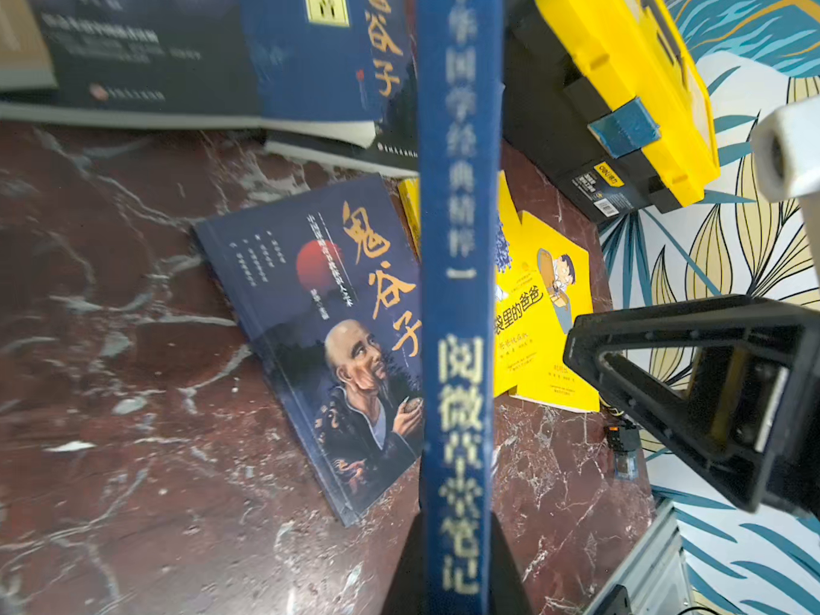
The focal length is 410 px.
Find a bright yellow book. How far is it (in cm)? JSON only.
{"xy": [550, 383], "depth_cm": 46.5}
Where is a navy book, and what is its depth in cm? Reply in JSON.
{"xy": [313, 260], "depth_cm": 29.3}
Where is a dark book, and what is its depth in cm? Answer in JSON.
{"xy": [196, 31], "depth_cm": 25.2}
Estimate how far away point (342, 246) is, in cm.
31.0
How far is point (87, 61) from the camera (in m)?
0.22
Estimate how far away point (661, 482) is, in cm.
68.5
